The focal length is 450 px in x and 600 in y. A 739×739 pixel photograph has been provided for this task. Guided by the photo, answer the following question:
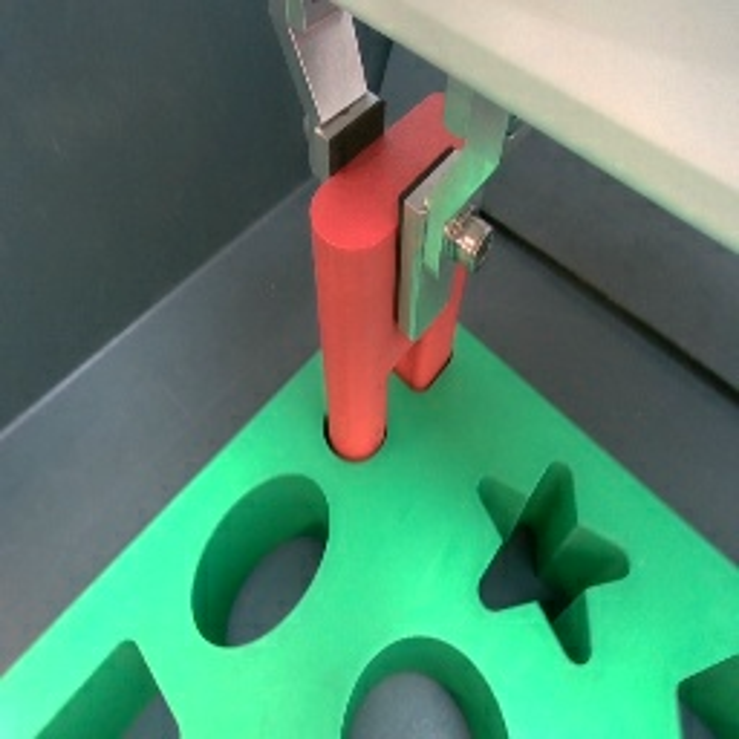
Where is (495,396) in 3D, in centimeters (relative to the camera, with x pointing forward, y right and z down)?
(19.4, 5.8, 0.9)

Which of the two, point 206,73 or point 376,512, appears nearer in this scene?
point 376,512

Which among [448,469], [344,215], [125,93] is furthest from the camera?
[125,93]

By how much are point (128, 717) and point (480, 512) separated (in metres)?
0.148

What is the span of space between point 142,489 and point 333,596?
12.5 centimetres

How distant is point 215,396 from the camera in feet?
0.831

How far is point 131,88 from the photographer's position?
23.7 centimetres

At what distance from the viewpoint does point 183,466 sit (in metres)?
0.234

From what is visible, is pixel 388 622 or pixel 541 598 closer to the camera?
pixel 388 622

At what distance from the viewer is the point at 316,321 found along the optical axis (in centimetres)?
27.9

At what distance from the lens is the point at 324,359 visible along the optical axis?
0.495ft

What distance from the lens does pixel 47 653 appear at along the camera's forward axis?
148mm

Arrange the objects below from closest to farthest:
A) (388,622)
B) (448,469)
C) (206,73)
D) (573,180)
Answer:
(388,622) → (448,469) → (206,73) → (573,180)

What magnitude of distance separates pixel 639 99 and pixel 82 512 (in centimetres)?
25.3

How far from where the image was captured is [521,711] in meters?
0.140

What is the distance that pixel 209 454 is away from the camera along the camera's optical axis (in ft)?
0.777

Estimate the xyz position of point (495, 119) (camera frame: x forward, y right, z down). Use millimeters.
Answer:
(99, 30, -41)

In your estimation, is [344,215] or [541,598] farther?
[541,598]

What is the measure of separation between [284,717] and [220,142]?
24.5cm

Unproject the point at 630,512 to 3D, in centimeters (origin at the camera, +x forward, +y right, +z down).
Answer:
(17.0, 10.3, 4.1)

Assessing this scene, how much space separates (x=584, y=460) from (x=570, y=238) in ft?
0.485

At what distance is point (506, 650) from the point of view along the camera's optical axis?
5.84 inches

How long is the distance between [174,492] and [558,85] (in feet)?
0.712
